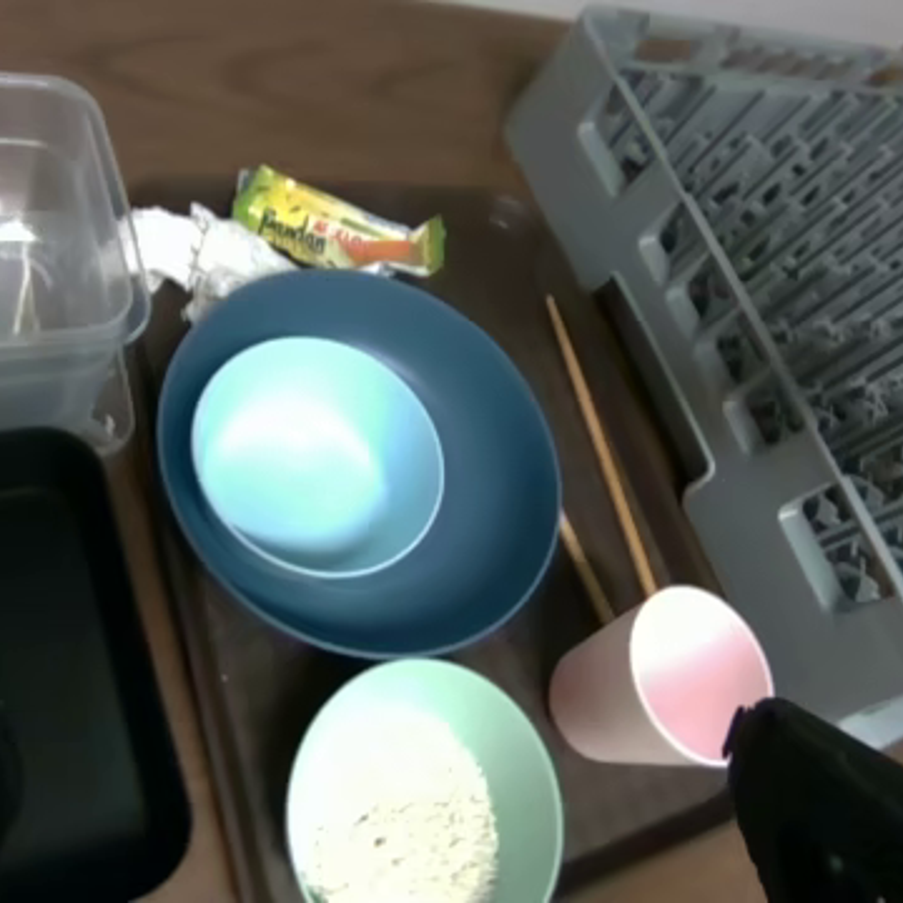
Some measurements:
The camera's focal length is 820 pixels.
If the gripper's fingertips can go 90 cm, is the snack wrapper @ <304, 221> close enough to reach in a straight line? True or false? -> true
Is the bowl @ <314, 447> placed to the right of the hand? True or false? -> false
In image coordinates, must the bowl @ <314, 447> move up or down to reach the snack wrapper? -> up
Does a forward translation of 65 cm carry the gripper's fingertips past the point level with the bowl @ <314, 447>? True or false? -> true
